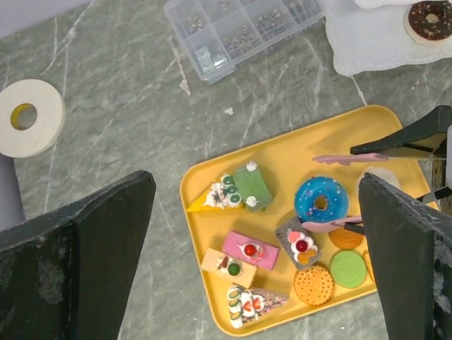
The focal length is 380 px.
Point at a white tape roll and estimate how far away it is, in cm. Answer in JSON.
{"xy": [19, 140], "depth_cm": 54.5}
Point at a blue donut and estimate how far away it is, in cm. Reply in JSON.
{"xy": [323, 210], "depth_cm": 45.3}
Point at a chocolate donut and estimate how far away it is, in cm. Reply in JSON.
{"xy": [432, 15], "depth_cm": 52.0}
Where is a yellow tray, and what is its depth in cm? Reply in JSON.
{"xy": [282, 153], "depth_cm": 51.2}
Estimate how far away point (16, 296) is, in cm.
6.9
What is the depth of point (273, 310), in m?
0.460
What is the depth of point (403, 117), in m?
0.512
